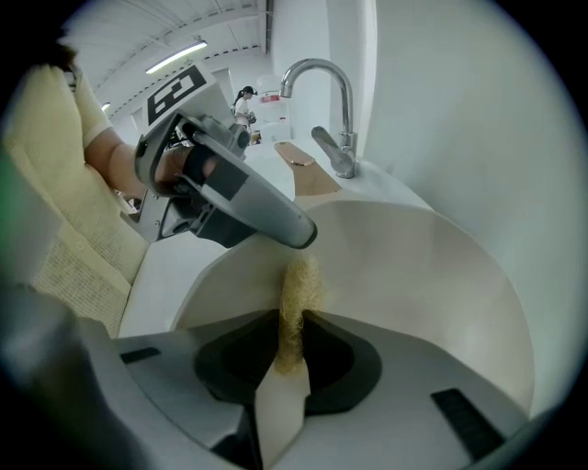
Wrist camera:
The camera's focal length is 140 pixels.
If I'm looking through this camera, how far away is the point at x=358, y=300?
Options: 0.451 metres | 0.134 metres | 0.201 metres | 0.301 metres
0.134 metres
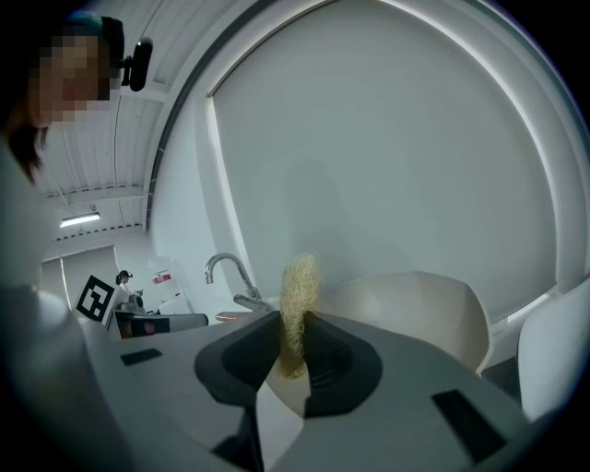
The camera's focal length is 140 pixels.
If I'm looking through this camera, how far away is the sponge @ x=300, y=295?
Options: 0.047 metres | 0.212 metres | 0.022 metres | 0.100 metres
0.100 metres
